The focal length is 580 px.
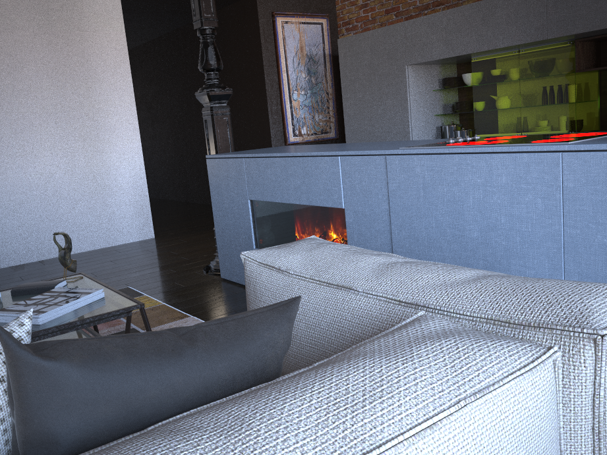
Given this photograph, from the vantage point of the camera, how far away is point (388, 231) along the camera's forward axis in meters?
2.55

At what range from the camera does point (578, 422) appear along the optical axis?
87 cm

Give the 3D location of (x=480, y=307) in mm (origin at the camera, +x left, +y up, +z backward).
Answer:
(-309, -139, -1012)

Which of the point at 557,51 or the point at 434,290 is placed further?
the point at 557,51

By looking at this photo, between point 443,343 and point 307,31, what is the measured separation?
20.9 feet

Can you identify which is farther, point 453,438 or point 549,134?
point 549,134

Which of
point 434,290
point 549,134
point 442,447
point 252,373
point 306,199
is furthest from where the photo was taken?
point 306,199

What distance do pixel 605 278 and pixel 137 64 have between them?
8.76 meters

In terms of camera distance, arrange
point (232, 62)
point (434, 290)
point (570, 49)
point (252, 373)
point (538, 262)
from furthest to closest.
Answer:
point (232, 62)
point (570, 49)
point (538, 262)
point (434, 290)
point (252, 373)

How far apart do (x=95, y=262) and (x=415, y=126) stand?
3109 mm

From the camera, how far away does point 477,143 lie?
88.5 inches

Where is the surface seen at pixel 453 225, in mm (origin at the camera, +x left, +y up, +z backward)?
(-579, 8, -2240)

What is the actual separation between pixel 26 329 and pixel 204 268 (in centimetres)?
352

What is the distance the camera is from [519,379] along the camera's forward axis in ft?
2.48

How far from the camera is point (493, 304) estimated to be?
1001mm

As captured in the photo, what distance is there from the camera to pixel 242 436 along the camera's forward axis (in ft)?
2.09

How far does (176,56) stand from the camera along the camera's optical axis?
815 cm

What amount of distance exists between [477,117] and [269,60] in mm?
2490

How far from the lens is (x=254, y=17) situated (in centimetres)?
644

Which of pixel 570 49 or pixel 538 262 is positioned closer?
pixel 538 262

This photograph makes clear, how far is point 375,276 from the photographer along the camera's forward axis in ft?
4.12

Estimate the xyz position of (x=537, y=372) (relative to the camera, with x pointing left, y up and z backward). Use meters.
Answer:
(-0.31, -0.19, -0.78)

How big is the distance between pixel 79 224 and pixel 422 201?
4020 millimetres
